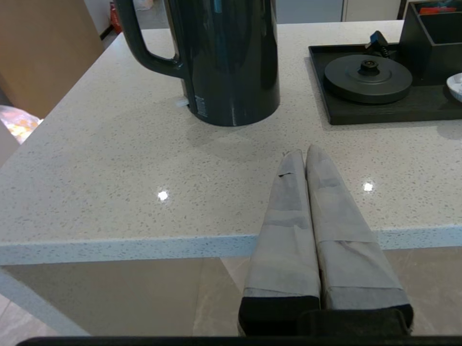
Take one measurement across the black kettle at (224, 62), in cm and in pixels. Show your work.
Real span: about 17.7 cm
Edge pixels: (139, 62), (277, 62)
Span in the image = 277 - 139 = 138 px
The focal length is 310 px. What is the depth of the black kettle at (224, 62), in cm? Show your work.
Distance = focal length * real span / span in the image = 310 * 17.7 / 138 = 39.8 cm
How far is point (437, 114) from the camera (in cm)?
44.2
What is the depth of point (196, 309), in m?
1.130
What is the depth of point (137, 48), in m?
0.367
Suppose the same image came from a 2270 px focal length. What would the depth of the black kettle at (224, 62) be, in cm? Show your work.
Distance = focal length * real span / span in the image = 2270 * 17.7 / 138 = 291.2 cm
